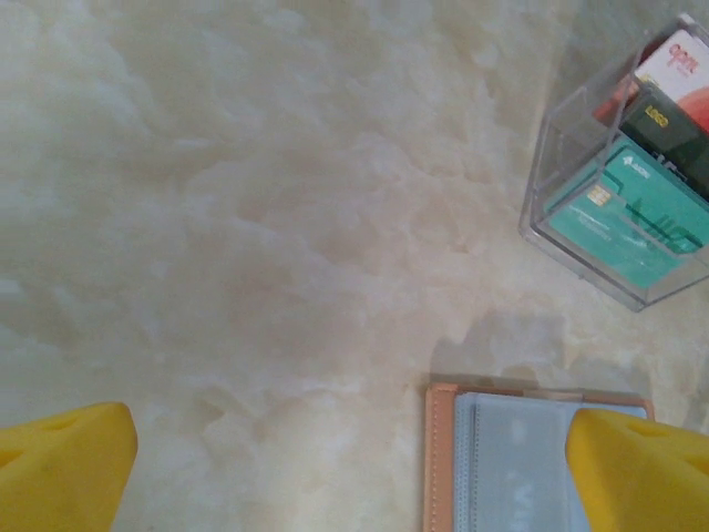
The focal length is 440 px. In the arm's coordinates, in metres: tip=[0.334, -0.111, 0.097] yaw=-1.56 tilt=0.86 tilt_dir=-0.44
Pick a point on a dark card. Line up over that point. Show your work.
Dark card: at (676, 137)
Where the gripper would land: (251, 417)
Error right in the picture ≈ 0.210 m
Error up in the picture ≈ 0.146 m
Picture right, in the arm's axes = (cos(yaw), sin(yaw)) = (cos(-1.56), sin(-1.56)) = (0.011, -1.000)
Picture up, in the arm's axes = (-sin(yaw), cos(yaw)) = (1.000, 0.011)
Move = error right * picture right + error up * picture up = 0.210 * (0.011, -1.000) + 0.146 * (1.000, 0.011) = (0.148, -0.208) m
New position = tip + move = (0.334, -0.111) + (0.148, -0.208) = (0.482, -0.319) m
Length of the move = sqrt(0.148^2 + (-0.208)^2) = 0.255 m
Lined up already (within 0.02 m)? 0.255 >= 0.02, so no
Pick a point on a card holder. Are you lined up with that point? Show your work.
Card holder: at (499, 467)
Where the gripper would land: (251, 417)
Error right in the picture ≈ 0.110 m
Error up in the picture ≈ -0.022 m
Picture right, in the arm's axes = (cos(yaw), sin(yaw)) = (cos(-1.56), sin(-1.56)) = (0.011, -1.000)
Picture up, in the arm's axes = (-sin(yaw), cos(yaw)) = (1.000, 0.011)
Move = error right * picture right + error up * picture up = 0.110 * (0.011, -1.000) + (-0.022) * (1.000, 0.011) = (-0.021, -0.110) m
New position = tip + move = (0.334, -0.111) + (-0.021, -0.110) = (0.313, -0.221) m
Length of the move = sqrt((-0.021)^2 + (-0.110)^2) = 0.112 m
Lined up (within 0.02 m)? 0.112 >= 0.02, so no
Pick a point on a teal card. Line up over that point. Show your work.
Teal card: at (648, 216)
Where the gripper would land: (251, 417)
Error right in the picture ≈ 0.204 m
Error up in the picture ≈ 0.106 m
Picture right, in the arm's axes = (cos(yaw), sin(yaw)) = (cos(-1.56), sin(-1.56)) = (0.011, -1.000)
Picture up, in the arm's axes = (-sin(yaw), cos(yaw)) = (1.000, 0.011)
Move = error right * picture right + error up * picture up = 0.204 * (0.011, -1.000) + 0.106 * (1.000, 0.011) = (0.108, -0.203) m
New position = tip + move = (0.334, -0.111) + (0.108, -0.203) = (0.442, -0.314) m
Length of the move = sqrt(0.108^2 + (-0.203)^2) = 0.230 m
Lined up already (within 0.02 m)? 0.230 >= 0.02, so no
